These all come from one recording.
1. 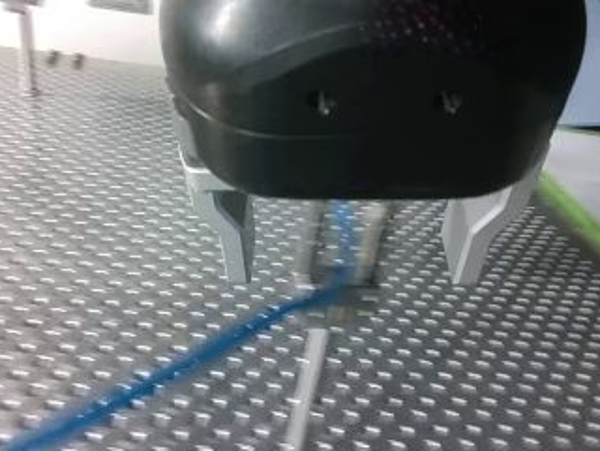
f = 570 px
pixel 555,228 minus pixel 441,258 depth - 0.09 m
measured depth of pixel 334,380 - 0.33 m
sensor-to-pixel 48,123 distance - 0.56 m
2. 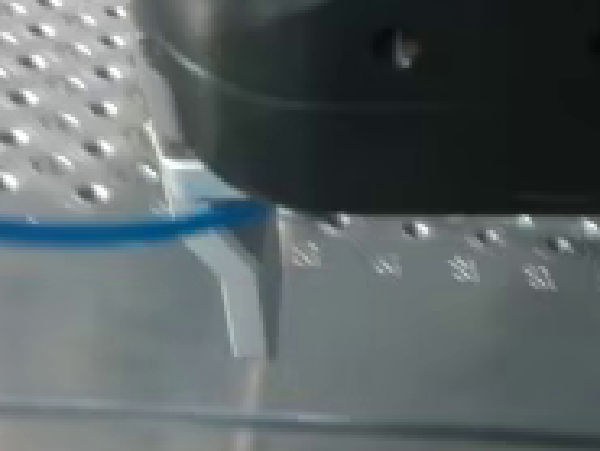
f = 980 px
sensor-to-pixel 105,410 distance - 0.18 m
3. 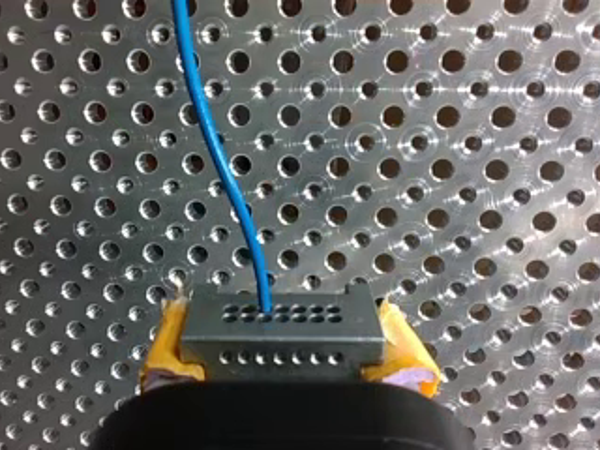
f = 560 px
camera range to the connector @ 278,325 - 0.11 m
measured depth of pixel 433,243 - 0.23 m
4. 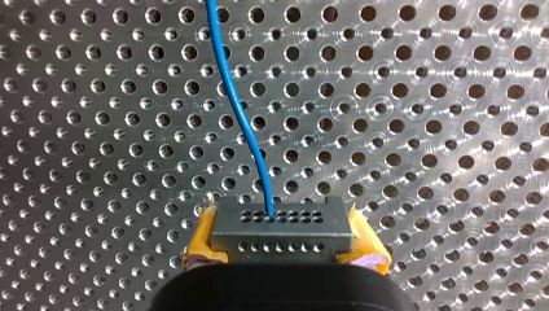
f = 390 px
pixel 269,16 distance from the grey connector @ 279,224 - 0.14 m
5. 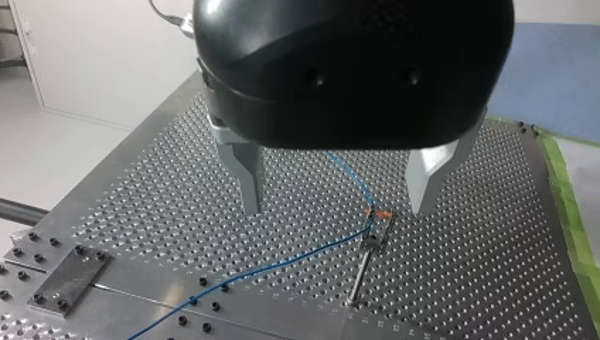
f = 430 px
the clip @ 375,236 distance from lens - 0.50 m
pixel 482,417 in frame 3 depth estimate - 0.26 m
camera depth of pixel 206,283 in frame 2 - 0.22 m
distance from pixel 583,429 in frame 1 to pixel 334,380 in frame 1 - 0.15 m
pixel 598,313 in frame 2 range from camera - 0.24 m
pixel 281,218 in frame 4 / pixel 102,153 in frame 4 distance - 0.18 m
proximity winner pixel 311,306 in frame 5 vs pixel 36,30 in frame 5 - Pixel 311,306 in frame 5
